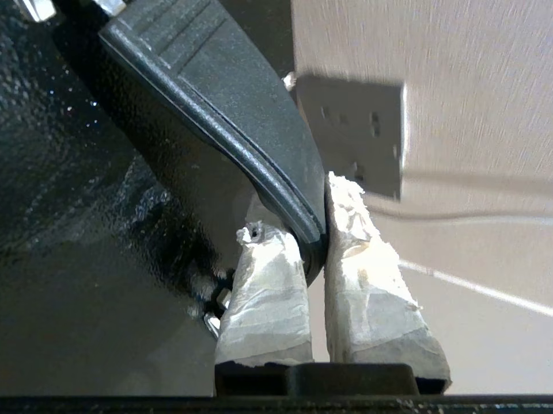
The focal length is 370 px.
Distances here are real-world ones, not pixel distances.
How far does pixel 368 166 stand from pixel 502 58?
0.167m

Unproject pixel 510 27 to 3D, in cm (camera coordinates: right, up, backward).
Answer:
(13.2, 10.2, -20.9)

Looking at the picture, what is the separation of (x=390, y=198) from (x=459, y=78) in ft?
0.581

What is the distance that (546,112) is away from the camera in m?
0.246

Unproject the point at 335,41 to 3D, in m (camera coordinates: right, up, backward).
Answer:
(0.042, 0.119, -0.268)

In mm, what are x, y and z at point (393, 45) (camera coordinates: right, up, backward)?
(79, 109, -250)

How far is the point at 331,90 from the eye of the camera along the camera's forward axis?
0.313 metres

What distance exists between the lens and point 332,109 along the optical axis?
331 millimetres

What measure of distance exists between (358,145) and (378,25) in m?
0.132

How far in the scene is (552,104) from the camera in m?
0.239

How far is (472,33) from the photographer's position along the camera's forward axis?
0.723 ft

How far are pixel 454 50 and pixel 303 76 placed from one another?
0.120 meters

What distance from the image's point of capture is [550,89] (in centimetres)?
23.1

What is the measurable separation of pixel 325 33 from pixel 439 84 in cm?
8.9

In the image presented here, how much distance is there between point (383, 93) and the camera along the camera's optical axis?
0.957 feet

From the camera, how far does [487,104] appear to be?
0.261 metres

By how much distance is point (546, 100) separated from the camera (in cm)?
23.9
